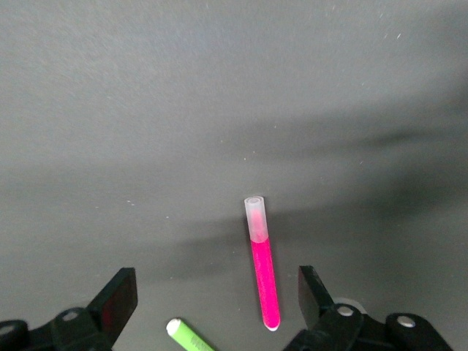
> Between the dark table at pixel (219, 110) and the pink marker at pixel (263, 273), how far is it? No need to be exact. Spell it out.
Fourteen centimetres.
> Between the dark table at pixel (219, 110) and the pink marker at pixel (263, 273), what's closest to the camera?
The dark table.
